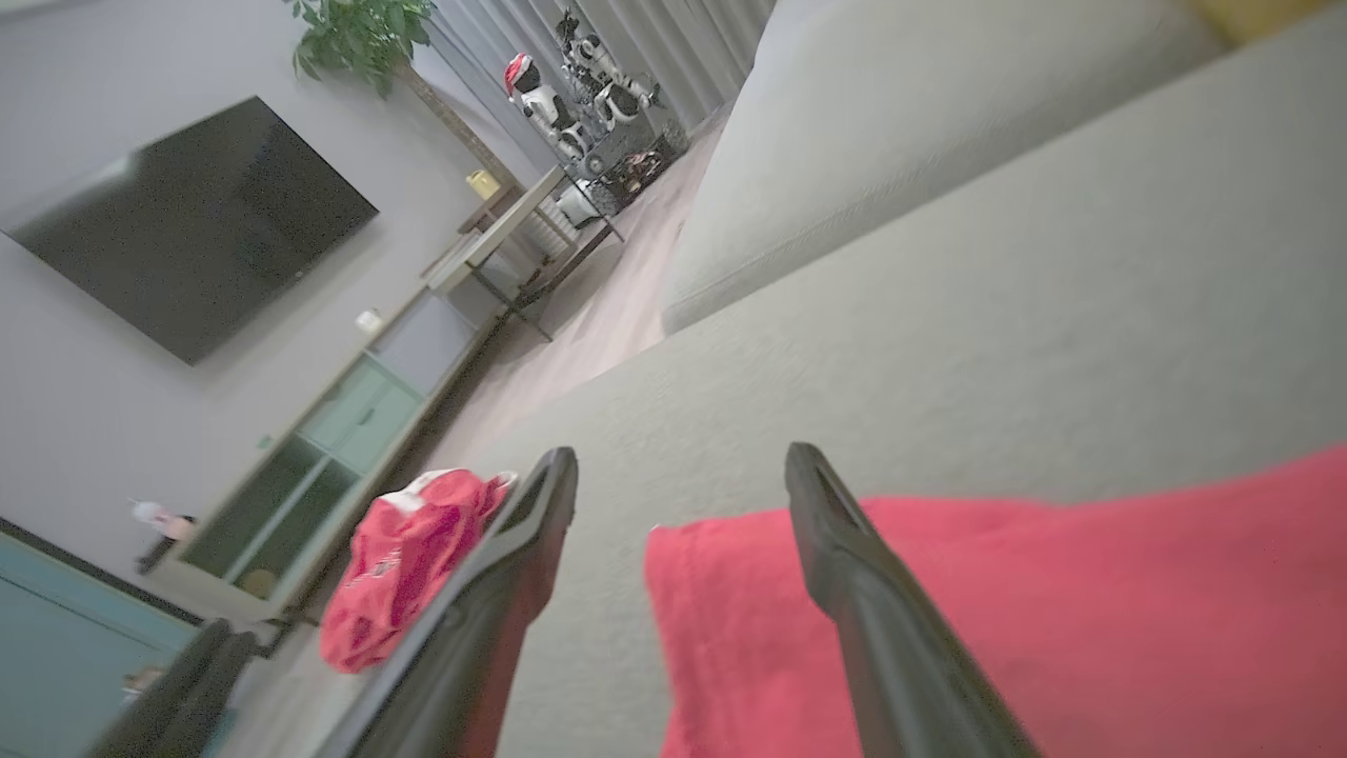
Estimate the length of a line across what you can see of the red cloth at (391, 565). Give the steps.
True size ≈ 19.0 cm
Opposite edges: (321, 655), (466, 470)
Size in the image = √((466 - 321)² + (655 - 470)²) = 235 px
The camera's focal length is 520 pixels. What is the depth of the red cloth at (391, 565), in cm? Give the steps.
Depth = focal length × true size / size in the image = 520 × 19.0 / 235 = 42.0 cm
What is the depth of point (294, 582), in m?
1.79
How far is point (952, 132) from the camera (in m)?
0.44
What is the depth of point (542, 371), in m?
2.00
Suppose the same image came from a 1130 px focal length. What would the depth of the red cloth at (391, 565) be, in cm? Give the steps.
Depth = focal length × true size / size in the image = 1130 × 19.0 / 235 = 91.4 cm
